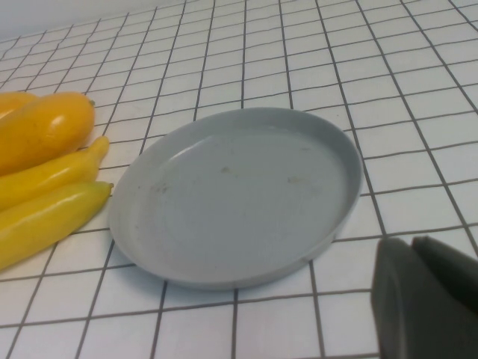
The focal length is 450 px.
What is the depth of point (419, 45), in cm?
47.6
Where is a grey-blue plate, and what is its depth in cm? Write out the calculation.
Location: (241, 196)
Edges: (115, 240), (359, 158)
Apparent span = √((359 - 115)² + (240 - 158)²) = 257 px
Actual span ≈ 19.0 cm
Depth = focal length × actual span / apparent span = 450 × 19.0 / 257 = 33.3 cm
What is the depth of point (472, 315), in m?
0.081
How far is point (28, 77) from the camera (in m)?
0.634
